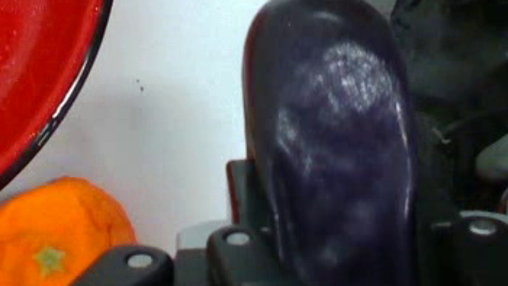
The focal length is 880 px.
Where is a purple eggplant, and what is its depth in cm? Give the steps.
Location: (325, 86)
Edges: (257, 170), (414, 161)
Size in the image = √((414 - 257)² + (170 - 161)²) = 157 px
Physical size ≈ 3.0 cm
Distance = focal length · physical size / size in the image = 880 · 3.0 / 157 = 16.8 cm
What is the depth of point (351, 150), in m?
0.17
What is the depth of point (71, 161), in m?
0.33
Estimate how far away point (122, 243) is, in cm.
28.9
